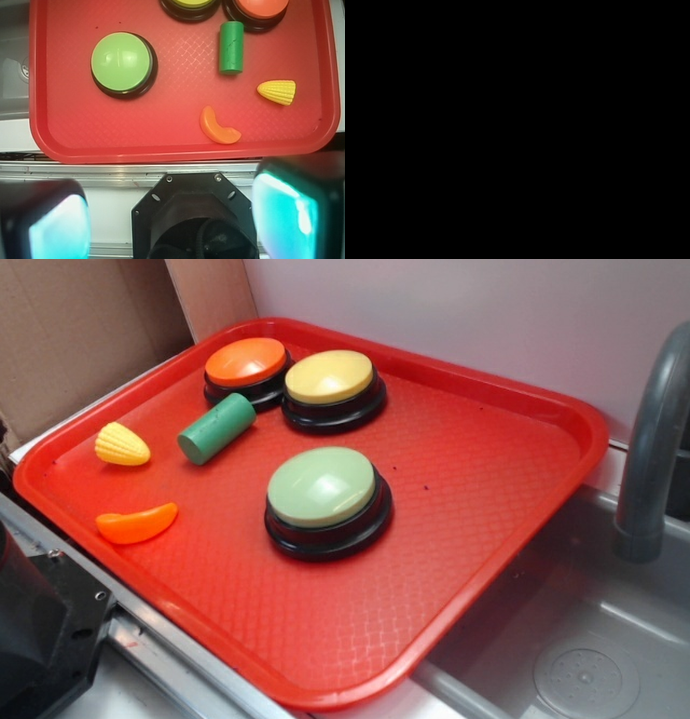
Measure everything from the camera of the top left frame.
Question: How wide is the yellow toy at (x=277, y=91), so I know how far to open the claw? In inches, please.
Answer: I'd put it at 1.1 inches.

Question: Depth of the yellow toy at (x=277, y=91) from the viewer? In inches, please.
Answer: Somewhere near 10.7 inches.

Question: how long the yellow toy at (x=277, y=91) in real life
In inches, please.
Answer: It comes to about 1.7 inches.

